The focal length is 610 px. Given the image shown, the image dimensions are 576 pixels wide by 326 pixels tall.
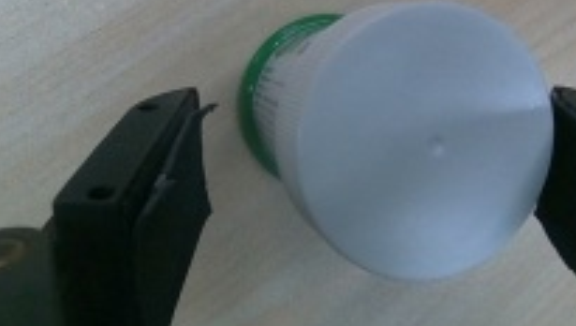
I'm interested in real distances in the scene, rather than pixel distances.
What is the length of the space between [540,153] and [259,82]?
5.7 centimetres

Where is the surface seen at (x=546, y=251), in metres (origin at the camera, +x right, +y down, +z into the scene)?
(0.068, 0.023, 0.160)

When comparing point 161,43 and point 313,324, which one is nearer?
point 161,43

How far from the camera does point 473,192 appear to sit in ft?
0.29

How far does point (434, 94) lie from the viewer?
8.4cm

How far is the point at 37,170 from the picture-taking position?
12.6 centimetres

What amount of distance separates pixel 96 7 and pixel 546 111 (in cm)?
8.7

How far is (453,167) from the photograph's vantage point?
8.7 cm

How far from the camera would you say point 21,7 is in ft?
0.39

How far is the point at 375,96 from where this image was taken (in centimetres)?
8.2

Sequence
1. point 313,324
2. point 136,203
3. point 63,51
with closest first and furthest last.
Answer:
1. point 136,203
2. point 63,51
3. point 313,324

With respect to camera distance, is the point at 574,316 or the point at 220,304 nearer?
the point at 220,304

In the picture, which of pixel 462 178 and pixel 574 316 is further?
pixel 574 316

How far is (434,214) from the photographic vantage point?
0.287 feet

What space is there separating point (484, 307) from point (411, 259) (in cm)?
8.1

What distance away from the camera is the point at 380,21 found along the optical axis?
0.262ft

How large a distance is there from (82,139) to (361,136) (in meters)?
0.07

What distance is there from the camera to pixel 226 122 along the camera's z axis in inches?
5.25

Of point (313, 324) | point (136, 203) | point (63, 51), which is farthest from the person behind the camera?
point (313, 324)

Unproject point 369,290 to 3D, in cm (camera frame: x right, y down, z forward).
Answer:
(2.0, 3.0, 15.0)

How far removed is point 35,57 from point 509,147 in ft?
0.30

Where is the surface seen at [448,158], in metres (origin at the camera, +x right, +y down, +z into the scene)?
(0.023, -0.001, 0.087)
